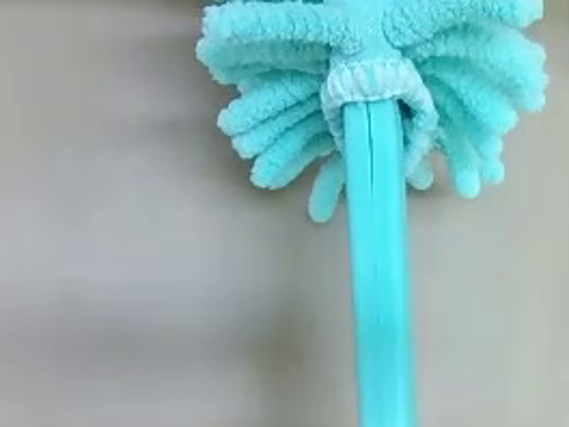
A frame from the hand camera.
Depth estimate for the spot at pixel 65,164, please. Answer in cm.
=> 20.1 centimetres from the camera.
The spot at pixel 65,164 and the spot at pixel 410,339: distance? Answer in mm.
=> It's about 112 millimetres.
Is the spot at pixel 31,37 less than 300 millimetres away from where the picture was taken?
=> Yes
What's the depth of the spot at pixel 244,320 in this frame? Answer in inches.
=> The spot at pixel 244,320 sits about 7.9 inches away.
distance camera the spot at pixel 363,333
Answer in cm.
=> Roughly 12.7 centimetres from the viewpoint.
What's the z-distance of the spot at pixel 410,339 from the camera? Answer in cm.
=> Its depth is about 12.8 centimetres.
